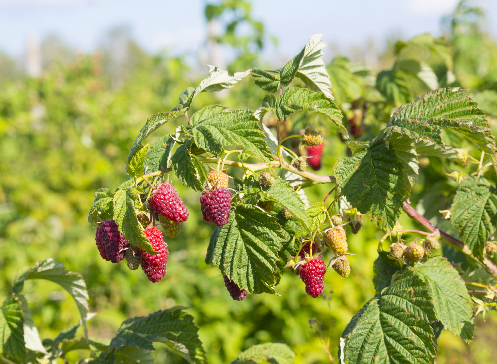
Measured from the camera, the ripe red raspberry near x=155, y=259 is 30.7 centimeters away.
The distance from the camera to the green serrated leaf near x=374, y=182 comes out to 31.4 centimeters.
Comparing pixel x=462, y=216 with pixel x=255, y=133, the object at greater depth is pixel x=462, y=216.
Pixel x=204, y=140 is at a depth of 29.7 centimeters.
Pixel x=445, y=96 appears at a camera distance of 31.8 centimeters.
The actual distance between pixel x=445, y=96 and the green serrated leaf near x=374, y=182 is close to 6.0 centimeters.
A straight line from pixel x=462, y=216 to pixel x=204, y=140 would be 15.7 centimeters long.
